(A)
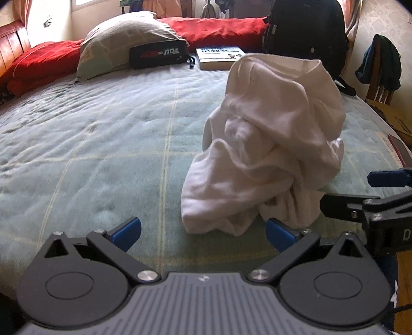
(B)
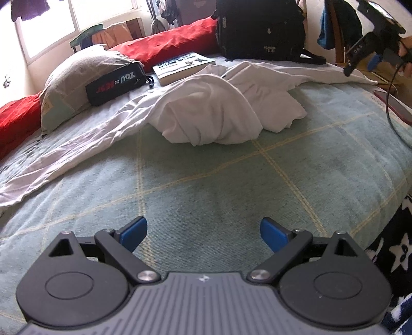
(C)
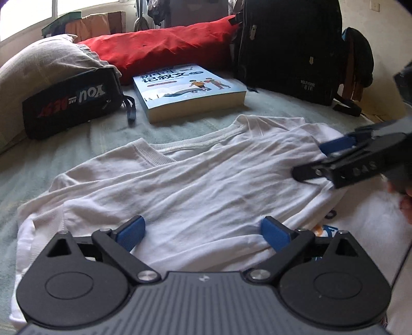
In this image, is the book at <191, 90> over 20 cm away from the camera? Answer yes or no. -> yes
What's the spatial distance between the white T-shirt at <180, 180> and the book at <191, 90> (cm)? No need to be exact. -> approx. 22 cm
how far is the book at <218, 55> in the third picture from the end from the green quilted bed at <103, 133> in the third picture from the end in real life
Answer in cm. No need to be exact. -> approx. 51 cm
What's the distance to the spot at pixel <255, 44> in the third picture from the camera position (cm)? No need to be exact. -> approx. 41 cm
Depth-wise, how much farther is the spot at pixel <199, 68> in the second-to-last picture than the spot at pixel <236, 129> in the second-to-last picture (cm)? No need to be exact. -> approx. 32 cm
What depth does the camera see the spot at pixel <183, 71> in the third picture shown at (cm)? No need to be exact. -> approx. 44 cm
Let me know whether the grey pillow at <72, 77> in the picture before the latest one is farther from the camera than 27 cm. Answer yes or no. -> yes
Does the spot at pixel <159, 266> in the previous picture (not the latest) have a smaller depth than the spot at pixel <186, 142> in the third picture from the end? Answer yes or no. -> yes
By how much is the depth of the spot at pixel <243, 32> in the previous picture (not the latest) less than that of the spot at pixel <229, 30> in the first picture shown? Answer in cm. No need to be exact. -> 16 cm
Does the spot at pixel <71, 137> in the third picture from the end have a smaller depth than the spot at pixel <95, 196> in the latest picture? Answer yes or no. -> no
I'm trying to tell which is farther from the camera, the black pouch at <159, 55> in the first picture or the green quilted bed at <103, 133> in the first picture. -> the black pouch
